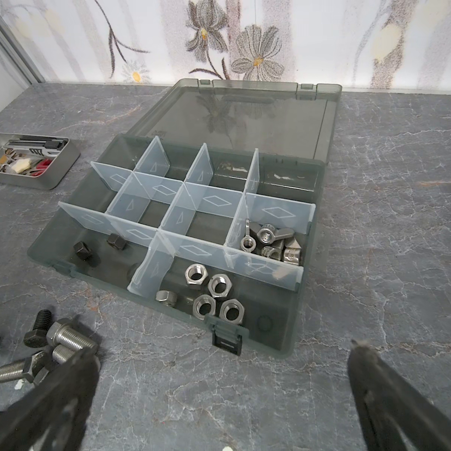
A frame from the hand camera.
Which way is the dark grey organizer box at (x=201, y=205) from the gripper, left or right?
left
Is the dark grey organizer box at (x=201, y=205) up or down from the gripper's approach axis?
down
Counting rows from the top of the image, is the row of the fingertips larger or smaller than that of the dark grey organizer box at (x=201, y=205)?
larger
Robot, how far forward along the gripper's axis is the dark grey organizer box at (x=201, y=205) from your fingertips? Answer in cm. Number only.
23.3
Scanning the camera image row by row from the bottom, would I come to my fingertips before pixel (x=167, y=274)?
yes
